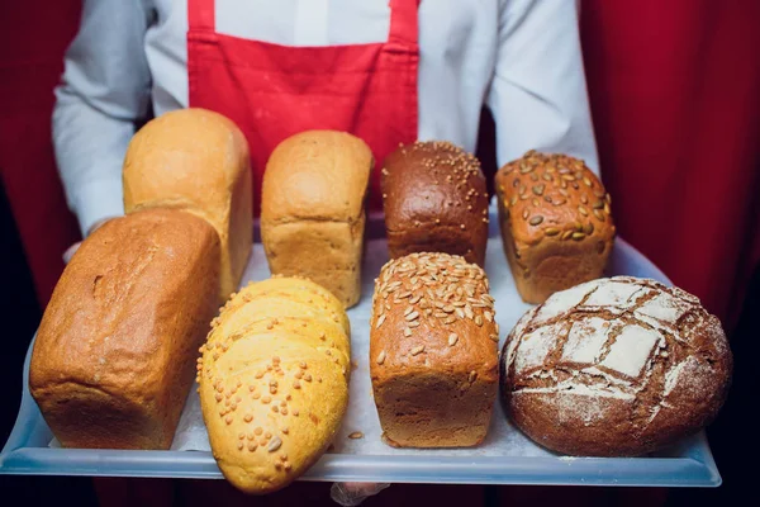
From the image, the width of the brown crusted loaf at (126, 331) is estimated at 12 cm.
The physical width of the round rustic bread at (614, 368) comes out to 17 cm.
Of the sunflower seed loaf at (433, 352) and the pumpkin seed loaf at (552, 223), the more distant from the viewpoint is the pumpkin seed loaf.
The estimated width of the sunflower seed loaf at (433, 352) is 10 cm.
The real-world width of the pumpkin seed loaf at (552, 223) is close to 10 cm.
